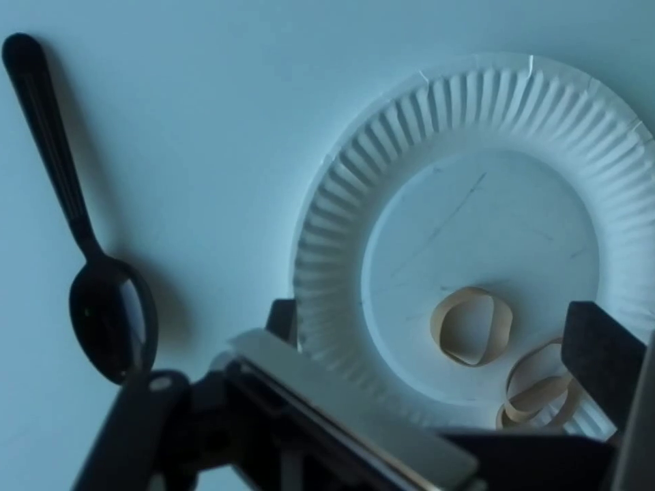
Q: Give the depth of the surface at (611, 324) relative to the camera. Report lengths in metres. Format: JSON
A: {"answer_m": 0.139}
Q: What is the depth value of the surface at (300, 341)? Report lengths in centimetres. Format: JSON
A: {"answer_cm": 24.6}
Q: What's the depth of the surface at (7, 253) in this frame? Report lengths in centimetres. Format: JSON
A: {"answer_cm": 22.3}
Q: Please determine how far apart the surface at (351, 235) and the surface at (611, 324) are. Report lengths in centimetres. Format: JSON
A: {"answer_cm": 13.5}
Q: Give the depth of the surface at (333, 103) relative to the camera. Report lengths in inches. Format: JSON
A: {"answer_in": 9.6}
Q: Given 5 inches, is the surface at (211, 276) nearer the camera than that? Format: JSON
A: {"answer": false}
